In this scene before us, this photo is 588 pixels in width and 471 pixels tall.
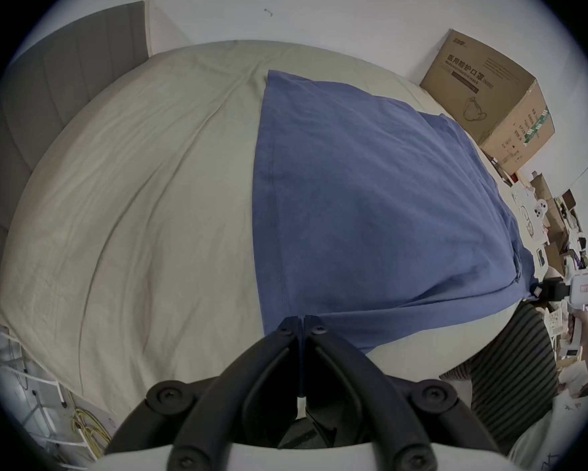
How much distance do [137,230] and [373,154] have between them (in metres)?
0.270

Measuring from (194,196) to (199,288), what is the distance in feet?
0.267

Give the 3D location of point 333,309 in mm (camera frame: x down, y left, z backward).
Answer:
(57, -30, -138)

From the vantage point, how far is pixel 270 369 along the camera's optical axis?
0.206 feet

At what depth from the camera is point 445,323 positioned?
0.145m

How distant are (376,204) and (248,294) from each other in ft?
0.485

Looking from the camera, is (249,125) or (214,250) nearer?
(214,250)

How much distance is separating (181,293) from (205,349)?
42 millimetres

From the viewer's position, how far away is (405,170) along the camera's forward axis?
220 millimetres

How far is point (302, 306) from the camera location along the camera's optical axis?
0.433 feet

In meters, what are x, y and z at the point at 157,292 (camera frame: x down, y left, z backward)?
(0.041, 0.101, -0.113)

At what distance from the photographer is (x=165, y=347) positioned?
98 mm

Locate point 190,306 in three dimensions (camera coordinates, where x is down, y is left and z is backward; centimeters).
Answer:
(4.9, 7.3, -11.5)

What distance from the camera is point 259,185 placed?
16.9cm

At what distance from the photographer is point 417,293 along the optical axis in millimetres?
154

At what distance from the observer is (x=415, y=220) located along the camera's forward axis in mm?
183

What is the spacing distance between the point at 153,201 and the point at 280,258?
12.8 centimetres

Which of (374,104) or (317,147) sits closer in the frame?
(317,147)

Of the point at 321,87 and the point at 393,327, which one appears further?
the point at 321,87

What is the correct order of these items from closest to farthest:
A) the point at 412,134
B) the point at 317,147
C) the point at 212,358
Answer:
the point at 212,358, the point at 317,147, the point at 412,134

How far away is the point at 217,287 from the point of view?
12.5 cm

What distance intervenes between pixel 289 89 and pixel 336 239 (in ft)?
0.916

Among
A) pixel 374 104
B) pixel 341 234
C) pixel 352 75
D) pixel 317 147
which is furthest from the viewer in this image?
pixel 352 75
